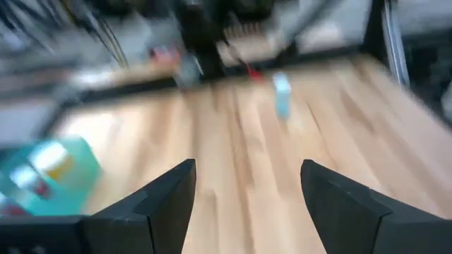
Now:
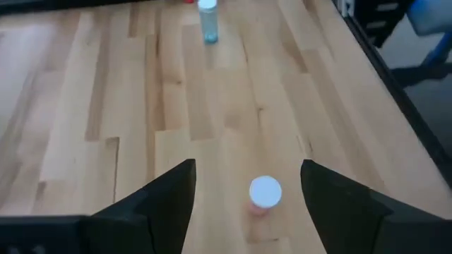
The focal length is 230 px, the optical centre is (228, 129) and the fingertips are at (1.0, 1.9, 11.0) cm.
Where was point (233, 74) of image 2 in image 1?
[309, 140]
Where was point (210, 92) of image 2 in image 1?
[290, 156]
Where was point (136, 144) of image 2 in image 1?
[231, 201]
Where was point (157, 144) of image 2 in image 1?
[250, 199]
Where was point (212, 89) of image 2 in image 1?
[291, 154]
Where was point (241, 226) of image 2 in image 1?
out of view
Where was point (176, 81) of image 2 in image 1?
[259, 148]
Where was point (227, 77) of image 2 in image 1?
[303, 143]
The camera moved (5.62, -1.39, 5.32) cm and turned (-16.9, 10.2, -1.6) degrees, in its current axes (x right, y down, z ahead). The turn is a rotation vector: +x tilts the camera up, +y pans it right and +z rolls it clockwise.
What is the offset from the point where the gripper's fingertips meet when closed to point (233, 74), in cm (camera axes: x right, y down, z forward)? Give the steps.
In image 1: (309, 140)
Lens distortion: small
With the camera's turn undone = (309, 140) rotated by (16.9, -10.2, 1.6) degrees = (267, 74)
Disparity in x = 267 - 233 = 34 px
Pixels from centre = 267 - 228 = 39 px
Depth = (focal length × move right - pixels from centre × move ahead) / disparity = (230 × 5.62 - 39 × 5.32) / 34 = (1292.6 - 207.48) / 34 = 1085.12 / 34 = 31.9 cm
Right of the camera = (x - centre x) × depth / focal length = (233 - 228) × 31.9 / 230 = 0.7 cm
Down from the camera = (y - centre y) × depth / focal length = (74 - 129) × 31.9 / 230 = -7.6 cm
From the fingertips = (right, down, depth) - fingertips = (0.7, -7.6, 31.9) - (1.0, 1.9, 11.0) = (-0.3, -9.5, 20.9) cm
Between the fingers? no
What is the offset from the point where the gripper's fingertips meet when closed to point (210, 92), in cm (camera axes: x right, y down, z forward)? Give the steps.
In image 1: (290, 156)
Lens distortion: small
With the camera's turn undone = (290, 156) rotated by (16.9, -10.2, 1.6) degrees = (248, 89)
Disparity in x = 248 - 210 = 38 px
Pixels from centre = 248 - 228 = 20 px
Depth = (focal length × move right - pixels from centre × move ahead) / disparity = (230 × 5.62 - 20 × 5.32) / 38 = (1292.6 - 106.4) / 38 = 1186.2 / 38 = 31.2 cm
Right of the camera = (x - centre x) × depth / focal length = (210 - 228) × 31.2 / 230 = -2.4 cm
Down from the camera = (y - centre y) × depth / focal length = (92 - 129) × 31.2 / 230 = -5.0 cm
From the fingertips = (right, down, depth) - fingertips = (-2.4, -5.0, 31.2) - (1.0, 1.9, 11.0) = (-3.4, -6.9, 20.2) cm
Between the fingers? no
